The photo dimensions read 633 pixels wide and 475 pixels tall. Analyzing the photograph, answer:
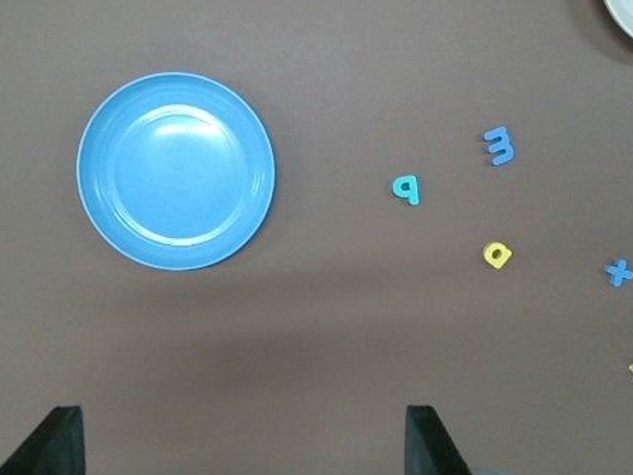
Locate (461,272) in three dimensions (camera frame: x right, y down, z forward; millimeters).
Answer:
(155, 37, 599)

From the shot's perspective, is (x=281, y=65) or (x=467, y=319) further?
(x=467, y=319)

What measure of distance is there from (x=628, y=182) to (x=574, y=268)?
10.7cm

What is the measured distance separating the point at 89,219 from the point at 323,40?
305mm

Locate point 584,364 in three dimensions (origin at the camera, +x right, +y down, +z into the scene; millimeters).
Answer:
(294, 139, 626)

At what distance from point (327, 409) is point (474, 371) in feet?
0.544

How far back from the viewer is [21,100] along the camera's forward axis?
53.3cm

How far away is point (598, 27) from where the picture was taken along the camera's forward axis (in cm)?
57.3

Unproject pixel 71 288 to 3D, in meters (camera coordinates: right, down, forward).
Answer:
(-0.260, 0.054, 0.565)

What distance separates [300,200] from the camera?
573 millimetres

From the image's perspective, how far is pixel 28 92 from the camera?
1.746 feet

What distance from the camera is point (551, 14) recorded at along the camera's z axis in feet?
1.861

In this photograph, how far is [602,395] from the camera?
0.633m

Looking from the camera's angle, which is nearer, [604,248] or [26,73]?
[26,73]

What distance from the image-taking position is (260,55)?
548 millimetres

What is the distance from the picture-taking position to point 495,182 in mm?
588

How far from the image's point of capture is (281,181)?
1.863ft

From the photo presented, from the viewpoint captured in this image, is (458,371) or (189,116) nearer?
(189,116)

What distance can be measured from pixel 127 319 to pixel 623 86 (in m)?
0.579

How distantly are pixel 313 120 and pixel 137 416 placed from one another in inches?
14.61

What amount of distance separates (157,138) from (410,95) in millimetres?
265
